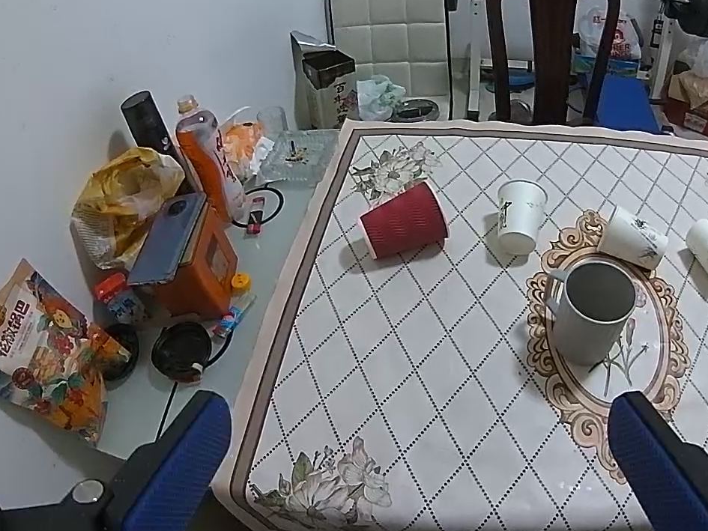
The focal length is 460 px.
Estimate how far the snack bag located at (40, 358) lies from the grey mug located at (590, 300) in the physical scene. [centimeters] 65.2 centimetres.
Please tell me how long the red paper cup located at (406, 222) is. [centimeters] 10.4 centimetres.
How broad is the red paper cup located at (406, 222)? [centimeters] 7.3 centimetres.
